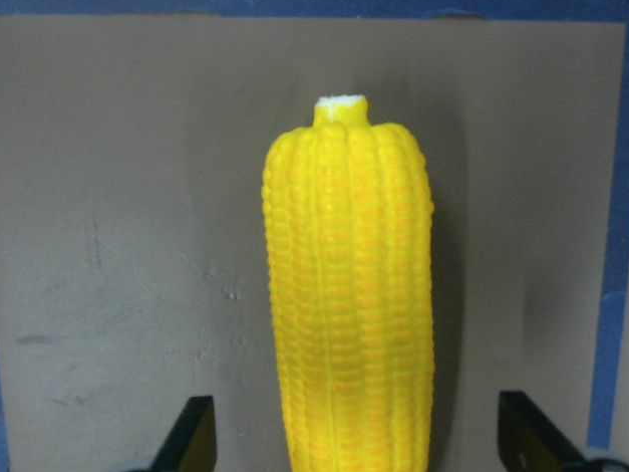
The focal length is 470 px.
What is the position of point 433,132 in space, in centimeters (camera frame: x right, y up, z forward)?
(4.2, 3.7, 16.4)

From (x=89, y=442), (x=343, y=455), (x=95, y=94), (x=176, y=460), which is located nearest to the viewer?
(x=176, y=460)

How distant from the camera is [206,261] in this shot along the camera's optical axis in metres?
0.17

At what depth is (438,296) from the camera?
174 mm

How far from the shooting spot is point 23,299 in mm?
170

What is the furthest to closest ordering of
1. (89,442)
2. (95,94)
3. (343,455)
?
(89,442), (95,94), (343,455)

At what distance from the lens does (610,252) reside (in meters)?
0.17

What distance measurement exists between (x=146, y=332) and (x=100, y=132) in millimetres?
74

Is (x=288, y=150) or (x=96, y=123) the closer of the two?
(x=288, y=150)

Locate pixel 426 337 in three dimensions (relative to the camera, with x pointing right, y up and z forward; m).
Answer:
(0.033, -0.030, 0.137)

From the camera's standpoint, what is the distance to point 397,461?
13.7 centimetres

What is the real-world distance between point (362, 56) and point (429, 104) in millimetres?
29

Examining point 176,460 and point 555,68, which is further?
point 555,68

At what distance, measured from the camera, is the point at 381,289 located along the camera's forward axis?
12.7 cm

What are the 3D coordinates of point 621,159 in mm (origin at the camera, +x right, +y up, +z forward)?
(111, 28, 167)

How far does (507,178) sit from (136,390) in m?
0.16

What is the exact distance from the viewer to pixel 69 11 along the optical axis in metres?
0.15

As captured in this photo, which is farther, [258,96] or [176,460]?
[258,96]

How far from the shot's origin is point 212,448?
14.4cm

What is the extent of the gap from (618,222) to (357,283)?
11.2 cm

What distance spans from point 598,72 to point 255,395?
17.1 cm

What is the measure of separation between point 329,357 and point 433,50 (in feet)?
0.35

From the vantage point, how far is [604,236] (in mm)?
172
